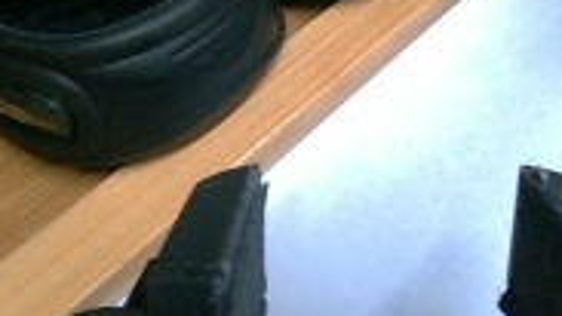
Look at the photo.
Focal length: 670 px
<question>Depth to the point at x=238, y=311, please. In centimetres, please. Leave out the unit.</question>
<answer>7.9</answer>
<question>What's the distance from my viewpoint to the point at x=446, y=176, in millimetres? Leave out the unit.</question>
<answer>157</answer>
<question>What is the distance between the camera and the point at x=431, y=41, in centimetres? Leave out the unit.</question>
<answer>18.6</answer>
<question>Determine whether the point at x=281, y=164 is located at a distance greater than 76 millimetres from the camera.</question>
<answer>Yes.</answer>
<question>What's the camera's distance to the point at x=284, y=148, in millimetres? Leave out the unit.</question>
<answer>162</answer>
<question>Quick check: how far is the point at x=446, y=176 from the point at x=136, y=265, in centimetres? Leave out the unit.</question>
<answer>7.4</answer>
